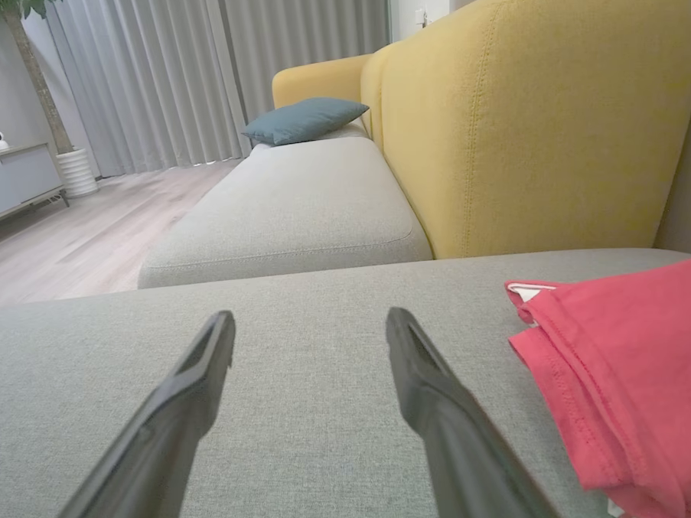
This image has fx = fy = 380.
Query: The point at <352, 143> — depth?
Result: That's 1.5 metres.
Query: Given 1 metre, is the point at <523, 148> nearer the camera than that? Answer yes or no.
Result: Yes.
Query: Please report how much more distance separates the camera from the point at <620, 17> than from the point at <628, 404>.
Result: The gap is 0.3 metres.
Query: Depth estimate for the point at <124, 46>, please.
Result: Looks like 3.3 metres.
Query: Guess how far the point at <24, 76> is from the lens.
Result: That's 2.9 metres.
